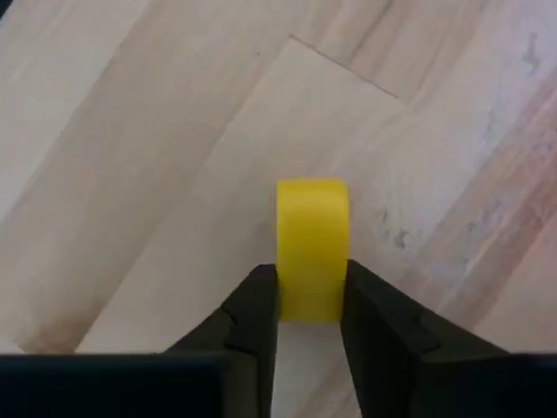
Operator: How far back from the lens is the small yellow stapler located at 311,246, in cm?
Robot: 9.3 centimeters
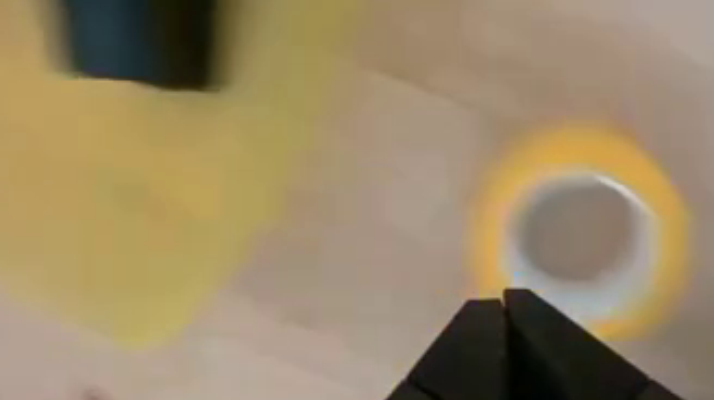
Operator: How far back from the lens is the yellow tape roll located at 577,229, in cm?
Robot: 21.6 centimeters
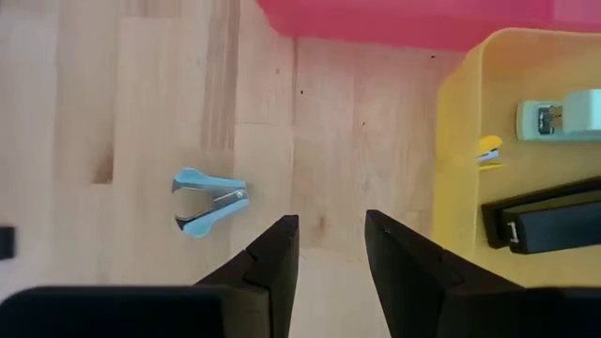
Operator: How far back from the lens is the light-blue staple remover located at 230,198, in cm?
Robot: 22.8 centimeters
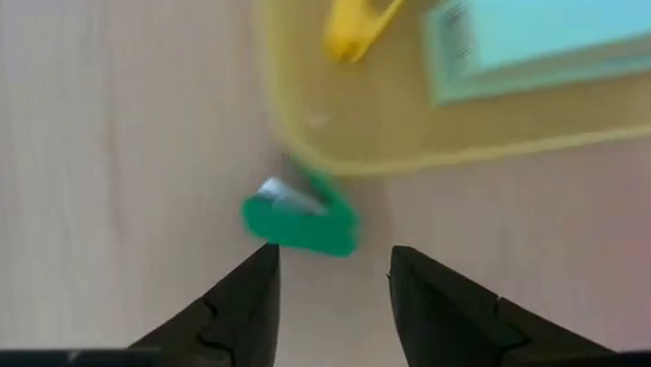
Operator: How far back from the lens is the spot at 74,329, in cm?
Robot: 13.4 centimeters
